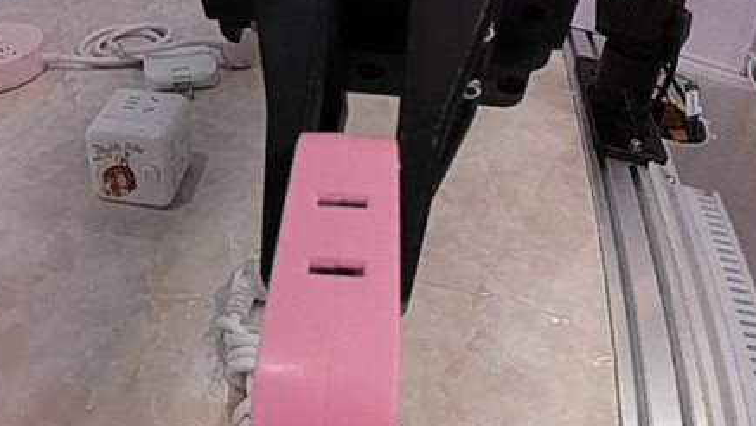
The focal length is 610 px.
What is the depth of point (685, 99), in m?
0.56
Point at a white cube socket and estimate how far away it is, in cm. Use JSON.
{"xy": [139, 137], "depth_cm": 36.8}
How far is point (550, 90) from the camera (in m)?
0.59
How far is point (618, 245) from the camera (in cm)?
39.9
